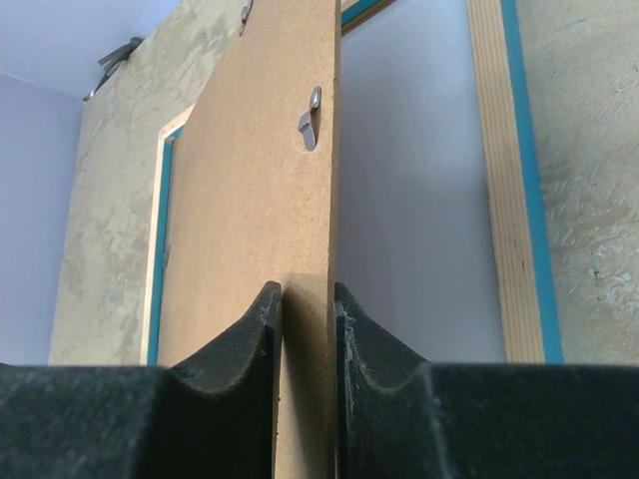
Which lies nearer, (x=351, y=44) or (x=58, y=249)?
(x=351, y=44)

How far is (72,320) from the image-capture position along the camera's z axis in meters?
0.586

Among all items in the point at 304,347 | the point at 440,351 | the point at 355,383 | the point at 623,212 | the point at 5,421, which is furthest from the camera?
the point at 440,351

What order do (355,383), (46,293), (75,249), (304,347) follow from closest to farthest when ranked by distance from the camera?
(355,383), (304,347), (75,249), (46,293)

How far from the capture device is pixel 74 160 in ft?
2.451

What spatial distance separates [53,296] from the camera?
69.6cm

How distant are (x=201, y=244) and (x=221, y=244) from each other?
46 mm

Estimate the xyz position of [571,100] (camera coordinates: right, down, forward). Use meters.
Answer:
(0.105, -0.058, 0.182)

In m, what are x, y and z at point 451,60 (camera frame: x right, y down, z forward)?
(0.069, -0.093, 0.227)

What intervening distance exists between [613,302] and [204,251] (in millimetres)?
202

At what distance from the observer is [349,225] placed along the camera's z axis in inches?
10.13

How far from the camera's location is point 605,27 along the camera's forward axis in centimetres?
17.8

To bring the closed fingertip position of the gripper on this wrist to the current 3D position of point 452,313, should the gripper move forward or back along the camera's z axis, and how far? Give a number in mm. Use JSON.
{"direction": "forward", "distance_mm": 53}

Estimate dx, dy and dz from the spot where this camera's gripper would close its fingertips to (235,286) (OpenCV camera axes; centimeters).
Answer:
(-3.4, 0.4, 4.5)

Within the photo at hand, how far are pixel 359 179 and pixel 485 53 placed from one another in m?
0.091

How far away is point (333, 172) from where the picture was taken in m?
0.127

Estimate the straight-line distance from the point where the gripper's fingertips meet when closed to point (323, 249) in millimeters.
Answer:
31

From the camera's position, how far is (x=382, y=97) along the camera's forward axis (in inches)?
10.09

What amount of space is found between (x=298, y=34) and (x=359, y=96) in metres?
0.108

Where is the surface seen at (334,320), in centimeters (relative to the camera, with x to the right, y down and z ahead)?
(0.4, 2.1, 11.2)

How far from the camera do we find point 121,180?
540 millimetres

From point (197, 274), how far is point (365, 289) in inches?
4.16

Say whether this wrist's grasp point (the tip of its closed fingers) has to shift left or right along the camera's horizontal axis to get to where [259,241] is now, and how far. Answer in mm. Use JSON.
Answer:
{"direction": "left", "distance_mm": 20}

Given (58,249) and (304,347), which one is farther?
(58,249)

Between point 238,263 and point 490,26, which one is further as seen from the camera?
point 490,26

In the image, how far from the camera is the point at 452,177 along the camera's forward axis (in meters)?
0.215

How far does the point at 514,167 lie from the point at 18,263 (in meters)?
0.739
